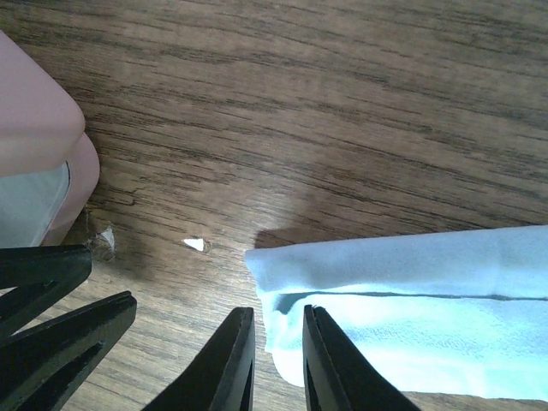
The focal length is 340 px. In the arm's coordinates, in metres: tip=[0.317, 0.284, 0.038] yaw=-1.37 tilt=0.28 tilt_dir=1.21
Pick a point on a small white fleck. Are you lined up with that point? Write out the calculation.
Small white fleck: pixel (197, 243)
Spot straight below the gripper: (289, 297)
Error right in the image ≈ -0.036 m
Error up in the image ≈ 0.012 m
Image right, in the arm's axes = (cos(yaw), sin(yaw)) = (cos(-1.37), sin(-1.37)) = (0.199, -0.980)
Image up, in the arm's axes = (-sin(yaw), cos(yaw)) = (0.980, 0.199)
Move = error right · image right + error up · image up = -0.036 · (0.199, -0.980) + 0.012 · (0.980, 0.199) = (0.005, 0.038) m
New position = tip + move = (0.317, 0.284) + (0.005, 0.038) = (0.322, 0.322) m
Length of the move = √(0.005² + 0.038²) = 0.038 m
Lined up (within 0.02 m)? 0.038 ≥ 0.02, so no
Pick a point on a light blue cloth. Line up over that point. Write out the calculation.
Light blue cloth: pixel (443, 312)
Spot straight below the gripper: (289, 297)
Error right in the image ≈ 0.047 m
Error up in the image ≈ 0.000 m
Image right, in the arm's axes = (cos(yaw), sin(yaw)) = (cos(-1.37), sin(-1.37)) = (0.199, -0.980)
Image up, in the arm's axes = (-sin(yaw), cos(yaw)) = (0.980, 0.199)
Move = error right · image right + error up · image up = 0.047 · (0.199, -0.980) + 0.000 · (0.980, 0.199) = (0.009, -0.046) m
New position = tip + move = (0.317, 0.284) + (0.009, -0.046) = (0.326, 0.238) m
Length of the move = √(0.009² + (-0.046)²) = 0.047 m
Lined up before the move (within 0.02 m)? 0.047 ≥ 0.02, so no
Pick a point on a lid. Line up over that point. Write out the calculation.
Lid: pixel (43, 124)
Spot straight below the gripper: (289, 297)
Error right in the image ≈ -0.057 m
Error up in the image ≈ 0.056 m
Image right, in the arm's axes = (cos(yaw), sin(yaw)) = (cos(-1.37), sin(-1.37)) = (0.199, -0.980)
Image up, in the arm's axes = (-sin(yaw), cos(yaw)) = (0.980, 0.199)
Move = error right · image right + error up · image up = -0.057 · (0.199, -0.980) + 0.056 · (0.980, 0.199) = (0.044, 0.067) m
New position = tip + move = (0.317, 0.284) + (0.044, 0.067) = (0.361, 0.351) m
Length of the move = √(0.044² + 0.067²) = 0.080 m
Lined up before the move (within 0.02 m)? 0.080 ≥ 0.02, so no
